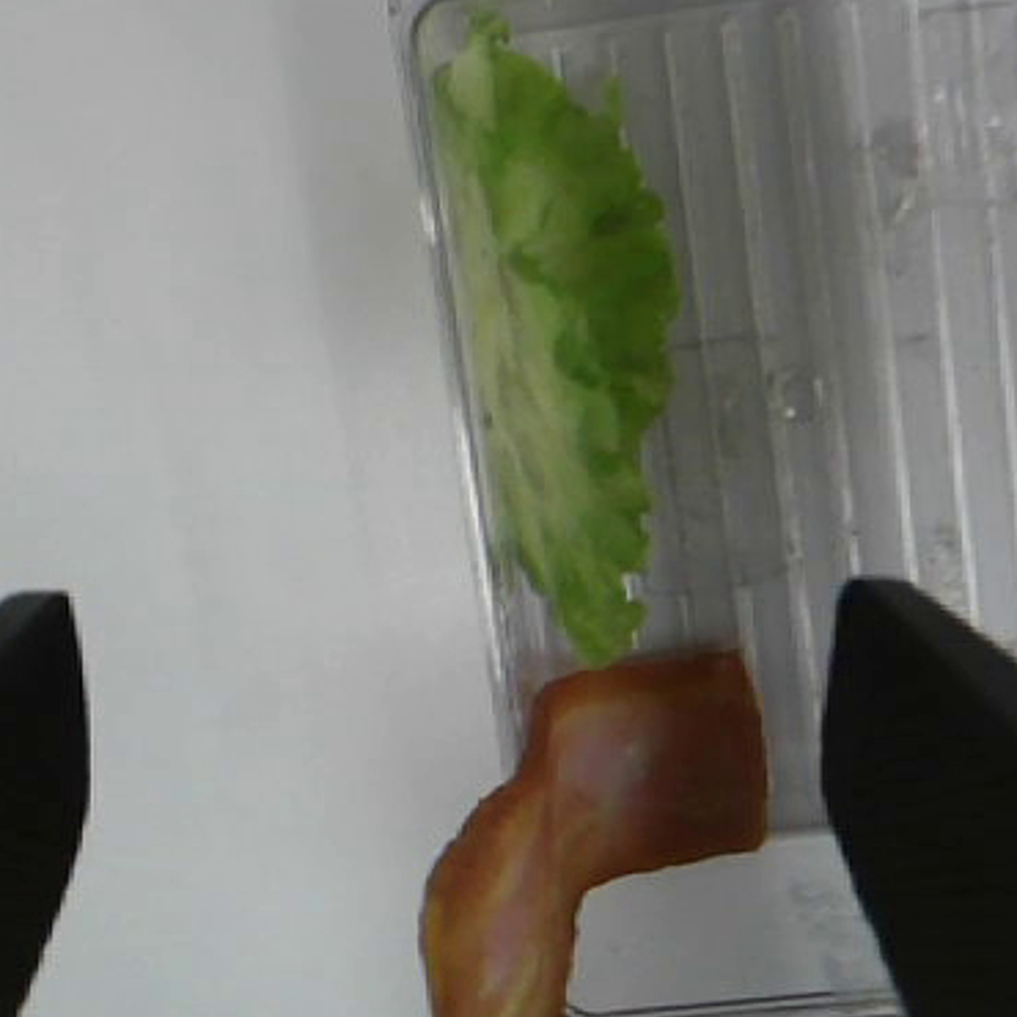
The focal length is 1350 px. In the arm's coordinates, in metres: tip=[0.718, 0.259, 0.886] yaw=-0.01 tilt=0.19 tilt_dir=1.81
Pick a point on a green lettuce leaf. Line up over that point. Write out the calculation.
Green lettuce leaf: pixel (570, 295)
Where the gripper would land: (470, 403)
Error right in the image ≈ 0.014 m
Error up in the image ≈ 0.023 m
Image right, in the arm's axes = (cos(yaw), sin(yaw)) = (cos(-0.01), sin(-0.01)) = (1.000, -0.010)
Image up, in the arm's axes = (-sin(yaw), cos(yaw)) = (0.010, 1.000)
Move = error right * image right + error up * image up = 0.014 * (1.000, -0.010) + 0.023 * (0.010, 1.000) = (0.014, 0.023) m
Target = tip + move = (0.718, 0.259) + (0.014, 0.023) = (0.732, 0.282) m
Distance to move = sqrt(0.014^2 + 0.023^2) = 0.027 m
Already lined up (within 0.02 m)? 0.027 >= 0.02, so no
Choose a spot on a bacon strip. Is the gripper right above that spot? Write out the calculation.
Bacon strip: pixel (641, 770)
Where the gripper would land: (470, 403)
Error right in the image ≈ 0.036 m
Error up in the image ≈ -0.085 m
Image right, in the arm's axes = (cos(yaw), sin(yaw)) = (cos(-0.01), sin(-0.01)) = (1.000, -0.010)
Image up, in the arm's axes = (-sin(yaw), cos(yaw)) = (0.010, 1.000)
Move = error right * image right + error up * image up = 0.036 * (1.000, -0.010) + (-0.085) * (0.010, 1.000) = (0.035, -0.085) m
Target = tip + move = (0.718, 0.259) + (0.035, -0.085) = (0.753, 0.174) m
Distance to move = sqrt(0.035^2 + (-0.085)^2) = 0.092 m
Lined up (within 0.02 m)? 0.092 >= 0.02, so no
